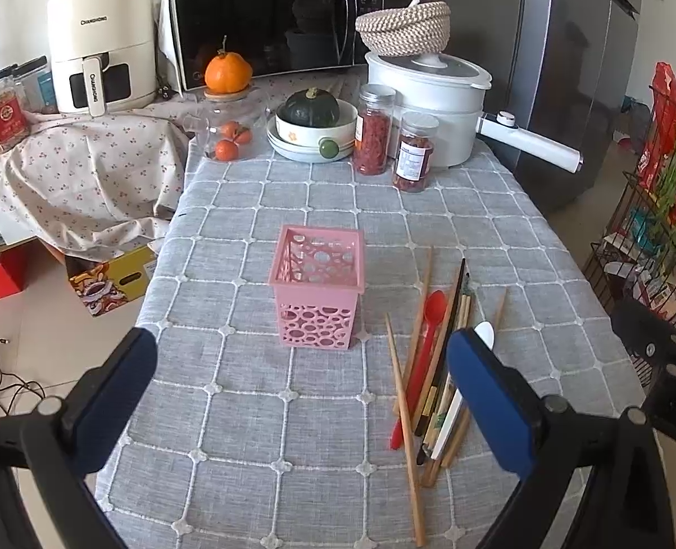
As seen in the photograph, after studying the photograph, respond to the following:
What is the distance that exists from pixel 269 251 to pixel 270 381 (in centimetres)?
17.9

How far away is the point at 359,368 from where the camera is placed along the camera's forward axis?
12.98 inches

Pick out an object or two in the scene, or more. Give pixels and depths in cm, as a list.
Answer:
- tablecloth (259,442): 27.0 cm
- pink holder (318,293): 27.5 cm

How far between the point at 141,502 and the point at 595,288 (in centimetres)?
84.3

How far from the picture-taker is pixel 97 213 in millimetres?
580

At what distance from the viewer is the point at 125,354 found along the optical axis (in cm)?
8.1

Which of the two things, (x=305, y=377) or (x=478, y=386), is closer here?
(x=478, y=386)

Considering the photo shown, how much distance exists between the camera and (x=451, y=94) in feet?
1.540

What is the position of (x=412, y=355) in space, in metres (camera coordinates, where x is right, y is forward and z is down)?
(0.075, 0.334, 0.082)

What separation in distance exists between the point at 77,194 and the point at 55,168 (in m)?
0.072

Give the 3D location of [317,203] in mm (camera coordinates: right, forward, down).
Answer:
(-29, 503, -104)

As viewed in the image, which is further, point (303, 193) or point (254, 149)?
point (254, 149)

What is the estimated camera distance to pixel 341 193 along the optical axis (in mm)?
524

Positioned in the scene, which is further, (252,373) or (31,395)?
(31,395)

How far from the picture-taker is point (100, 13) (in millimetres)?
374

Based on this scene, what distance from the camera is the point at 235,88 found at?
0.486m

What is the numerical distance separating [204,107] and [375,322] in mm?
457

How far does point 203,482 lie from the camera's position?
0.773 ft
